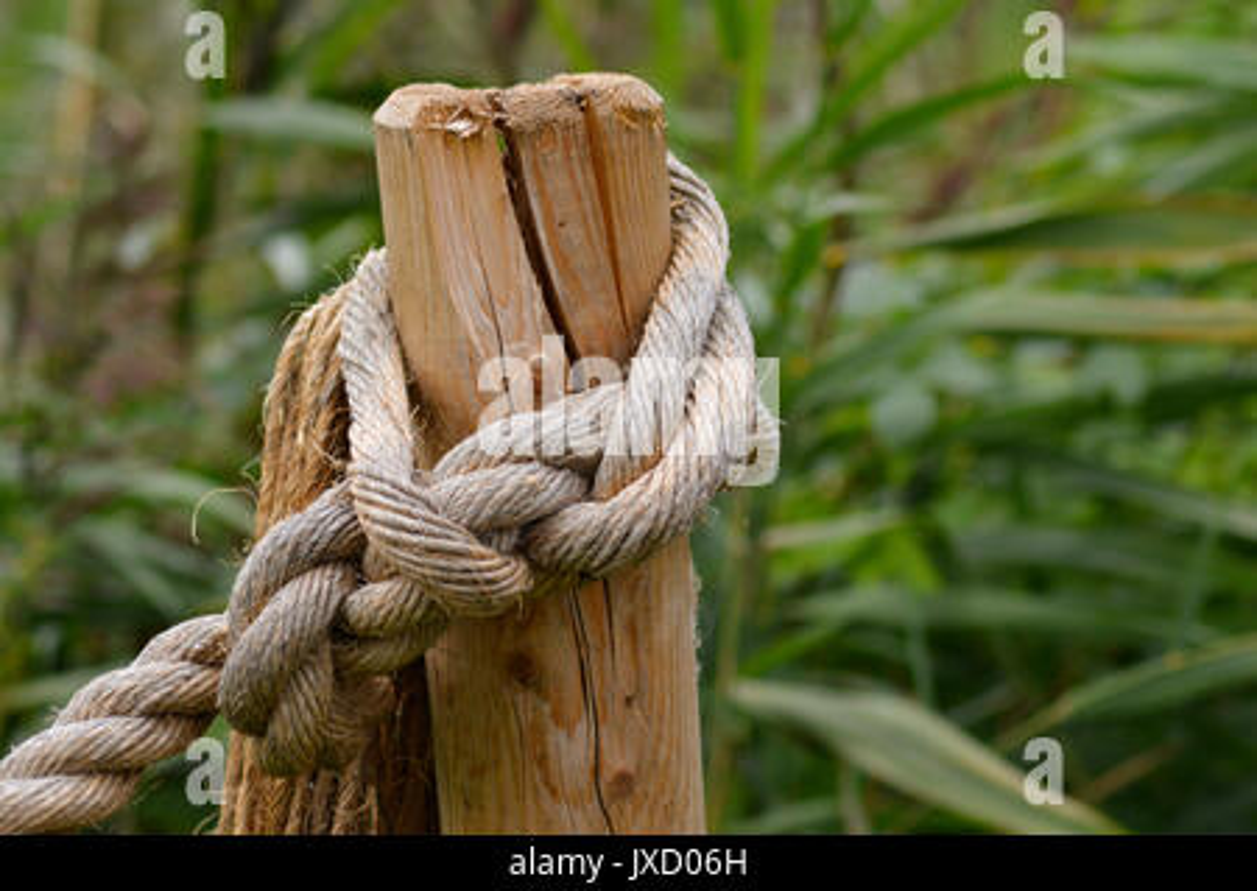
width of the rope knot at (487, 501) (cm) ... 10
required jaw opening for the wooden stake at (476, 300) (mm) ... 67
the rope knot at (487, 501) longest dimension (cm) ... 18
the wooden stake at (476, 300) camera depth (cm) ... 64
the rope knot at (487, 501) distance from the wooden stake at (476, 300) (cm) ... 6
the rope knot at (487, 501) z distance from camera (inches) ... 24
